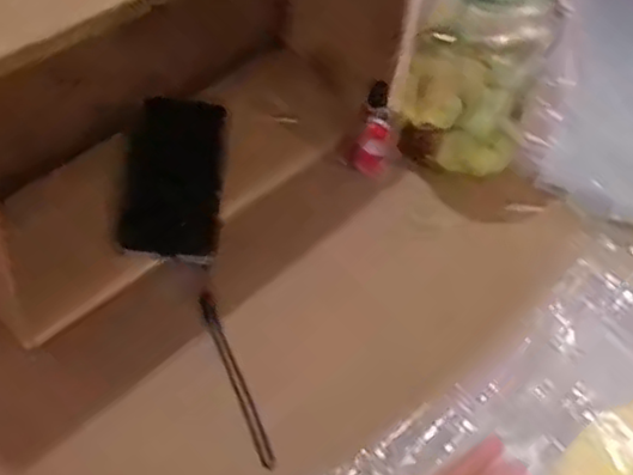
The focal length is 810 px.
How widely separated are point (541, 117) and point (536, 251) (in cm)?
20.1

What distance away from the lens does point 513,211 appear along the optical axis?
673 millimetres

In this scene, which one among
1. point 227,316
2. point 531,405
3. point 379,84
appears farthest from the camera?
point 379,84

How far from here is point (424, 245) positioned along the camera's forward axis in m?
0.624

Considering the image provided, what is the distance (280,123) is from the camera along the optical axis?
734mm

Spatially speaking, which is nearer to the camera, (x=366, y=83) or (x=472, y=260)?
(x=472, y=260)

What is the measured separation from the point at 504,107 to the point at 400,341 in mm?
211

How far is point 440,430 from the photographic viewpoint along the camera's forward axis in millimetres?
542

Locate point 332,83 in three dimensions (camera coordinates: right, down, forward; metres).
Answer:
(0.015, -0.144, 0.739)

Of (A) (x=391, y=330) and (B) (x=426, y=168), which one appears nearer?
(A) (x=391, y=330)

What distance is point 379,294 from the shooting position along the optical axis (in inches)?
24.38

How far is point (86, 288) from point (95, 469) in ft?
0.419

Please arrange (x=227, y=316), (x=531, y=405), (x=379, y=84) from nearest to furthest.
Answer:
(x=531, y=405)
(x=227, y=316)
(x=379, y=84)

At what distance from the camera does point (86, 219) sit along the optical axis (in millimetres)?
619

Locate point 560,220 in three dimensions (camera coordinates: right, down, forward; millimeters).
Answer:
(190, -14, 636)

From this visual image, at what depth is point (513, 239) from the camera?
2.067 ft

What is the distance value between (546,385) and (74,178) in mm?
380

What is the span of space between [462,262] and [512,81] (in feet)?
0.493

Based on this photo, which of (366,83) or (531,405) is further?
(366,83)

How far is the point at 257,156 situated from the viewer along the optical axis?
73.5 cm

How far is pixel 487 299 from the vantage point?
62.6cm

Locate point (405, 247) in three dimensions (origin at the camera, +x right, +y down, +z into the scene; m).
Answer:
(0.067, 0.006, 0.621)

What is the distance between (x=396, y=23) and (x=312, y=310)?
0.906ft
